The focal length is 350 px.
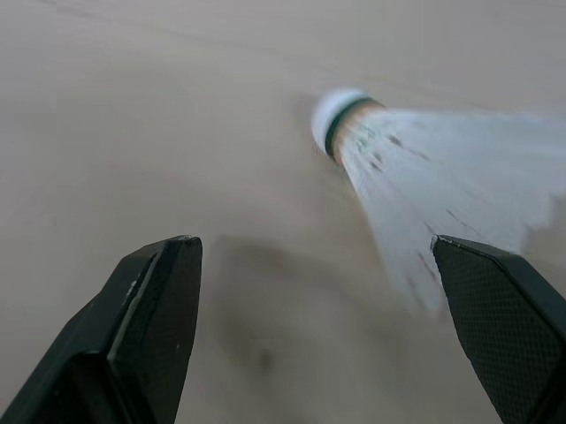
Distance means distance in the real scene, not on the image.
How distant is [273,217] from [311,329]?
0.120ft

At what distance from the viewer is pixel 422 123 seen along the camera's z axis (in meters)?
0.125

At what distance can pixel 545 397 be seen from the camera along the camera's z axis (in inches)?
2.40

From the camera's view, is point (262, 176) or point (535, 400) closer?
point (535, 400)

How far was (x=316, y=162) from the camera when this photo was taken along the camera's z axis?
0.123 m

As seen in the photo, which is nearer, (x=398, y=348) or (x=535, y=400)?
(x=535, y=400)

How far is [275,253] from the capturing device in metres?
0.104

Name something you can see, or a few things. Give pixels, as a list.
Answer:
- white shuttlecock (416, 177)

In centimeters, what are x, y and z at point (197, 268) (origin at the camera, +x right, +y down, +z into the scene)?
(-2.4, 1.5, 9.5)

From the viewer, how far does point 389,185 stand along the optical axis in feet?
0.376

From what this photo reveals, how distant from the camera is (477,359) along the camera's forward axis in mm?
80

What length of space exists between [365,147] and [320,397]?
0.258 ft

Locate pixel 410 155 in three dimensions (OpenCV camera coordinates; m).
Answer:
(0.043, -0.020, 0.117)

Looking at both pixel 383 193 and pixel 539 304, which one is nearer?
pixel 539 304

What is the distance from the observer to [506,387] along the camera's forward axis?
6.9 centimetres

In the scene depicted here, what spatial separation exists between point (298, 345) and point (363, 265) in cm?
3.1

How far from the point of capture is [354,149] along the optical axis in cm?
11.9

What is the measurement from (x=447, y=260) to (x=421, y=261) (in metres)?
0.014
